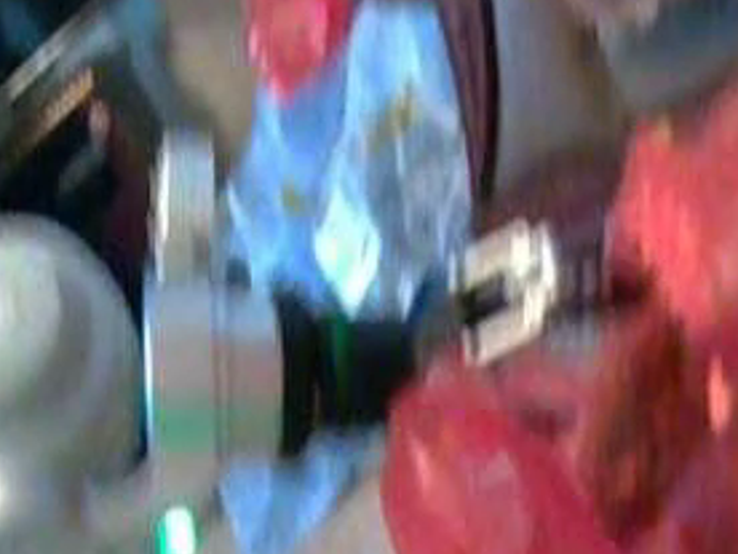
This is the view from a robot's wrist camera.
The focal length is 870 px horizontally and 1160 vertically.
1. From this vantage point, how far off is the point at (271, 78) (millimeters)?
1615 millimeters
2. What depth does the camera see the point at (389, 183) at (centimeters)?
123.4 centimeters
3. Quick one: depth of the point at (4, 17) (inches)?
91.0 inches
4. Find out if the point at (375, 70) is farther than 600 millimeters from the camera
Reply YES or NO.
YES
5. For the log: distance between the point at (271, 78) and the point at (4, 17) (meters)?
1.024 meters
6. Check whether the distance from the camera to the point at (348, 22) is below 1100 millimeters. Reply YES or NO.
NO
